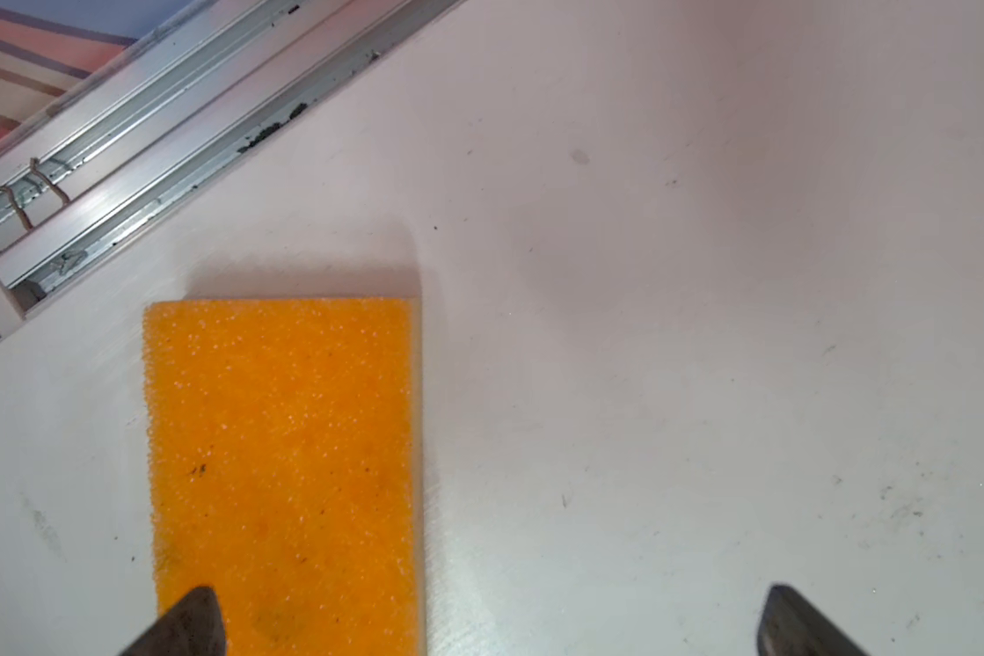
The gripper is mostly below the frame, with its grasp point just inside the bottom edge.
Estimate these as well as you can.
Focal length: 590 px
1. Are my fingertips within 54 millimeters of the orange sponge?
Nope.
